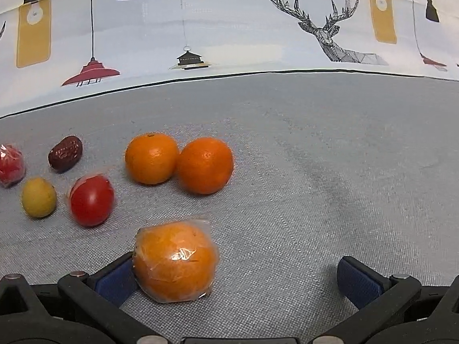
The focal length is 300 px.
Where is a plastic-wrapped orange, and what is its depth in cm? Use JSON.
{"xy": [176, 262], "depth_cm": 11.4}
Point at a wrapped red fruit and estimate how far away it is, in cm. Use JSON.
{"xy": [8, 164], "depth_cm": 18.3}
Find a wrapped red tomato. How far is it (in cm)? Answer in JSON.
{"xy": [92, 200], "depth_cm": 15.9}
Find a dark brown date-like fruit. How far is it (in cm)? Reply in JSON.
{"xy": [65, 153], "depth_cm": 20.1}
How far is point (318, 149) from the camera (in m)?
0.23
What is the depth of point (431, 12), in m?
0.49
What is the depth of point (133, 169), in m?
0.19
